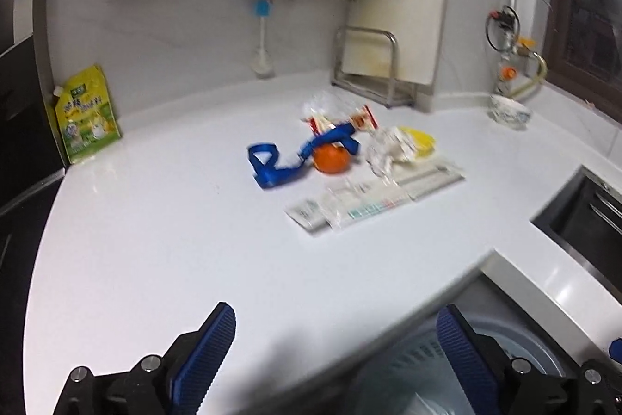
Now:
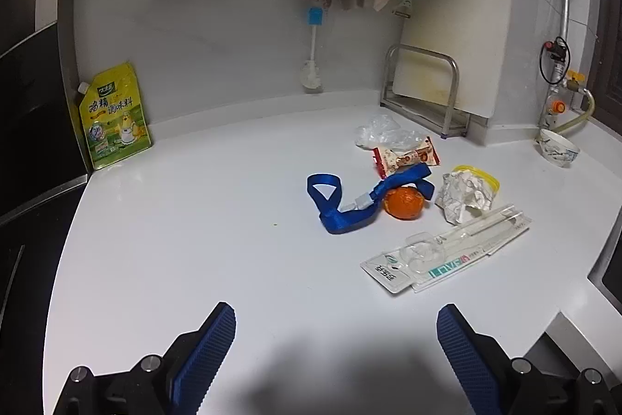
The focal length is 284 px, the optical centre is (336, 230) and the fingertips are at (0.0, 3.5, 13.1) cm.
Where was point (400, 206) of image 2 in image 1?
[325, 161]
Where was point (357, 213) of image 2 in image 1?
[288, 171]
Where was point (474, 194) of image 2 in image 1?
[400, 147]
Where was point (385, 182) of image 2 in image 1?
[312, 142]
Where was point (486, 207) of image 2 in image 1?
[413, 158]
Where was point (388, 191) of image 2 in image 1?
[314, 149]
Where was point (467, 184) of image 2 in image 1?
[391, 138]
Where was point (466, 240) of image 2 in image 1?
[390, 188]
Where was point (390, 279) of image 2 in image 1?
[308, 219]
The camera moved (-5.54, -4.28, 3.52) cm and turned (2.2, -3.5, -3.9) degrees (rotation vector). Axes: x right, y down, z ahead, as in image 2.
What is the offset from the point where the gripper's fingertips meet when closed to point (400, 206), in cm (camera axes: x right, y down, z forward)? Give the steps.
Same point in image 1: (325, 161)
Lens distortion: small
Without the rotation = (325, 161) rotated by (-2.2, 3.5, 3.9) degrees = (347, 172)
Shift in x = 347 - 400 = -53 px
Pixels from centre = 347 - 336 = 11 px
Depth = (focal length × move right - pixels from centre × move ahead) / shift = (284 × (-5.54) - 11 × 3.52) / (-53) = (-1573.36 - 38.72) / (-53) = -1612.08 / (-53) = 30.4 cm
Right of the camera = (x - centre x) × depth / focal length = (400 - 336) × 30.4 / 284 = 6.9 cm
Down from the camera = (y - centre y) × depth / focal length = (206 - 230) × 30.4 / 284 = -2.6 cm
Offset = (right, down, depth) - fingertips = (6.9, -2.6, 30.4) - (0.0, 3.5, 13.1) = (6.9, -6.1, 17.3) cm
Between the fingers? no
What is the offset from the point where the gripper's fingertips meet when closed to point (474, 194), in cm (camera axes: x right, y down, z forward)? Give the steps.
Same point in image 1: (400, 147)
Lens distortion: too large to triangulate
Estimated depth ≈ 30.2 cm
Right of the camera ≈ 16.1 cm
Down from the camera ≈ -4.2 cm
Offset = (right, down, depth) - fingertips = (16.1, -4.2, 30.2) - (0.0, 3.5, 13.1) = (16.1, -7.7, 17.1) cm
Between the fingers? no
